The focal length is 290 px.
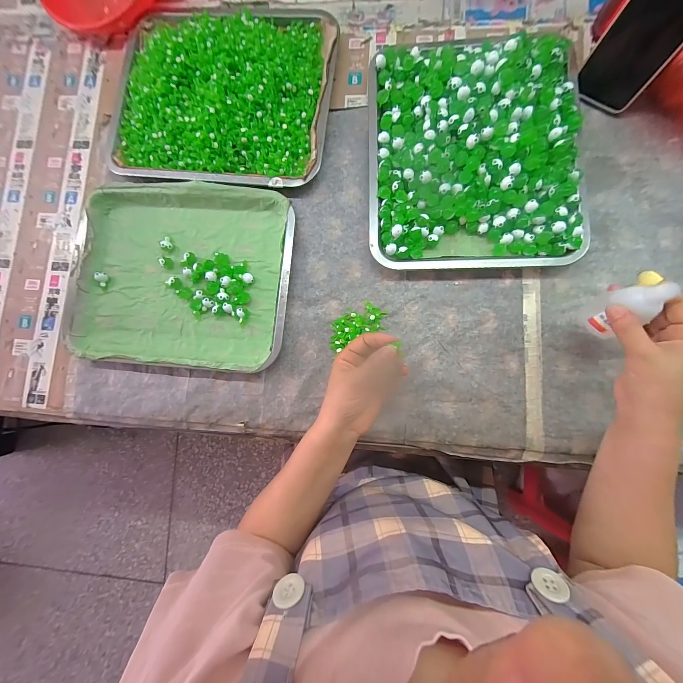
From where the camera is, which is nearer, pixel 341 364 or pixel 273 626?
pixel 273 626

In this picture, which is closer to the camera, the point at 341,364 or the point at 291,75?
the point at 341,364

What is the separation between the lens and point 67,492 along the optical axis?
1.246 meters

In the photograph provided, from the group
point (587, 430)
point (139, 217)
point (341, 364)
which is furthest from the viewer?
point (139, 217)

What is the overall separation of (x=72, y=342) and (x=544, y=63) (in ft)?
2.241

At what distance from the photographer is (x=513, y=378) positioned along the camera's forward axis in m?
0.355

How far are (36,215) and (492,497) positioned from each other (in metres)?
0.811

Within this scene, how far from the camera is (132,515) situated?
113.3 cm

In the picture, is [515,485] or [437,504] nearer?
[437,504]

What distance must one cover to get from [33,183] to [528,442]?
2.583 ft

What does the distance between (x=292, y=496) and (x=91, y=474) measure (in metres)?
1.351

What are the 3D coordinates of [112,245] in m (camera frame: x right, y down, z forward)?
(-0.325, -0.136, 0.409)

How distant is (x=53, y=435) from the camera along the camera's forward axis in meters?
1.175

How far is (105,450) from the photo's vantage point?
116.1cm

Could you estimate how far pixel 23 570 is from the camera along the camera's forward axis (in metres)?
1.142

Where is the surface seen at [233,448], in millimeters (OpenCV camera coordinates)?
(-413, 407, 1100)

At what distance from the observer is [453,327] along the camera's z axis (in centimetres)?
36.9

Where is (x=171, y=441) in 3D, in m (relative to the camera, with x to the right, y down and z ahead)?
(-0.670, 0.393, 1.137)

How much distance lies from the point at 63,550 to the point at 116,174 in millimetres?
1492

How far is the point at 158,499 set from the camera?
1.139 m

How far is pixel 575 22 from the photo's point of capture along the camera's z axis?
15.25 inches

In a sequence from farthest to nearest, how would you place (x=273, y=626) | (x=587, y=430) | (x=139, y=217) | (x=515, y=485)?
(x=515, y=485)
(x=139, y=217)
(x=587, y=430)
(x=273, y=626)

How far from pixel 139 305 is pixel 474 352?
458 mm
